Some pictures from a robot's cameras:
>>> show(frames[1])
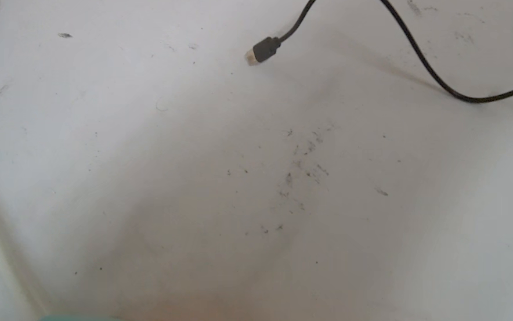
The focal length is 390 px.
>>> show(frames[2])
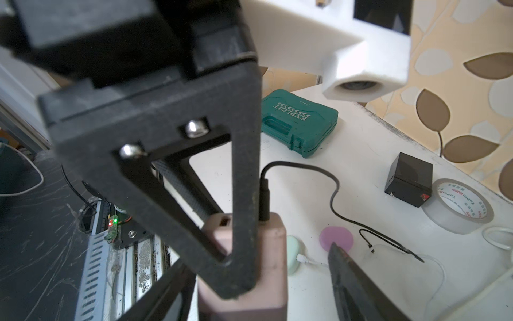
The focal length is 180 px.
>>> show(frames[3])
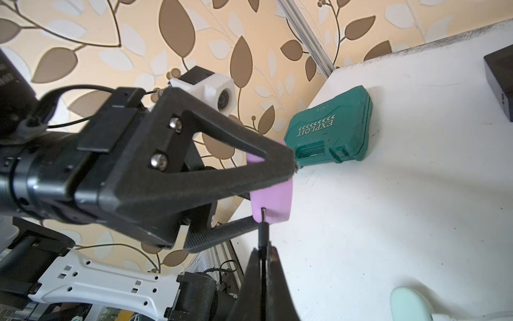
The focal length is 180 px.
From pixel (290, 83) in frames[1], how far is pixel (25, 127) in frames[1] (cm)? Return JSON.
{"value_cm": 17.4}
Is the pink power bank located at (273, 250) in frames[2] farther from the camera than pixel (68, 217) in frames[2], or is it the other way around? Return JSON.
{"value": "pixel (68, 217) in frames[2]"}
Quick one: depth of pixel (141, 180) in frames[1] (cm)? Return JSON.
{"value_cm": 22.5}
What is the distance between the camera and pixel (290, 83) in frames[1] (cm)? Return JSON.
{"value_cm": 22.8}
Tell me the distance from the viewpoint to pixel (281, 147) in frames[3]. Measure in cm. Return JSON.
{"value_cm": 10.2}
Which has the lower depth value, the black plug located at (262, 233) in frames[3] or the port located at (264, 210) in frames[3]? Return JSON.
{"value": "black plug"}
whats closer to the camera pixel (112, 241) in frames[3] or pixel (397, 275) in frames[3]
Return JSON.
{"value": "pixel (397, 275) in frames[3]"}
